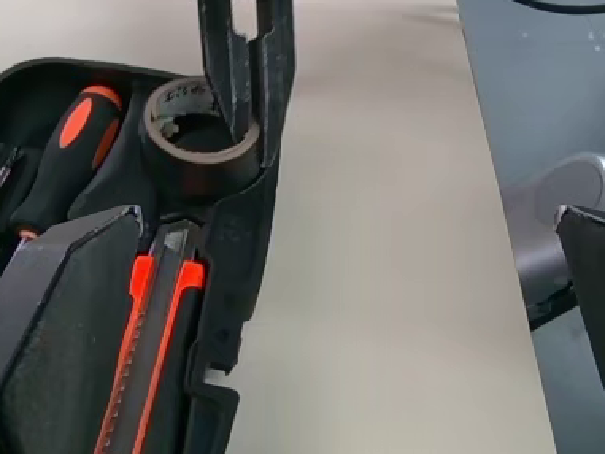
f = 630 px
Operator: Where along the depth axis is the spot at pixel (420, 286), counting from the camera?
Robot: 276mm or so.
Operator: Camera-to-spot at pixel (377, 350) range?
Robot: The spot at pixel (377, 350) sits about 259mm away.
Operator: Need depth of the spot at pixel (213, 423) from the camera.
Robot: Close to 220mm.
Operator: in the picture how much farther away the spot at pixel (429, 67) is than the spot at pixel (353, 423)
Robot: by 108mm
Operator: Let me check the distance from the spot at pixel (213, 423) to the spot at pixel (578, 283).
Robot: Close to 154mm.
